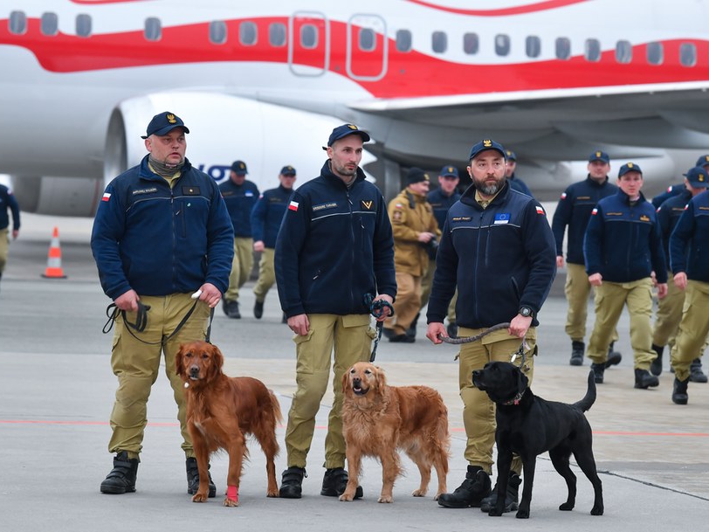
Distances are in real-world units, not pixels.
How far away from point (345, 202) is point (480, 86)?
84.5 ft

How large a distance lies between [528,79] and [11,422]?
24.1m

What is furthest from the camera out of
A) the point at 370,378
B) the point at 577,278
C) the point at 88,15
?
the point at 88,15

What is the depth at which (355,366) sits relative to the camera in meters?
11.5

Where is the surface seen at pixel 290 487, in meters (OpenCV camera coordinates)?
(-0.31, 1.09, 11.87)

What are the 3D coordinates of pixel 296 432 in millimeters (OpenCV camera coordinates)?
(-292, 840, 12218)

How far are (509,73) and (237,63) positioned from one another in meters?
4.81

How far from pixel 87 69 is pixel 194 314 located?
22.8 meters

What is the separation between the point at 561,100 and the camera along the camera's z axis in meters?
34.9

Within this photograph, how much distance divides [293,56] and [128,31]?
2817mm

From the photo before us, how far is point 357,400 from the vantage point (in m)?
11.5

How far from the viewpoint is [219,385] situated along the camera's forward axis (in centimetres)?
1127

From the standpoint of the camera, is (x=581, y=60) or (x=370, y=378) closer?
(x=370, y=378)

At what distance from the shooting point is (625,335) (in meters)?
27.3

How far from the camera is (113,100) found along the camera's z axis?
35.0m

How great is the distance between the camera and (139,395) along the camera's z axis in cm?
1206

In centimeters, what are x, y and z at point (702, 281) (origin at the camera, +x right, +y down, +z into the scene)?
(264, 12, 1839)

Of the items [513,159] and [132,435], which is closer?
[132,435]

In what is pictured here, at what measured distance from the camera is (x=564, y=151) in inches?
1538

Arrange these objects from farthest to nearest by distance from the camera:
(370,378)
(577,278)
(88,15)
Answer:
(88,15)
(577,278)
(370,378)

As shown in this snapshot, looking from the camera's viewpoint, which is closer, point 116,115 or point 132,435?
point 132,435

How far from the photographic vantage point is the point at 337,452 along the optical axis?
12.3 metres

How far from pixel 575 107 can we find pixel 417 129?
10.1 feet
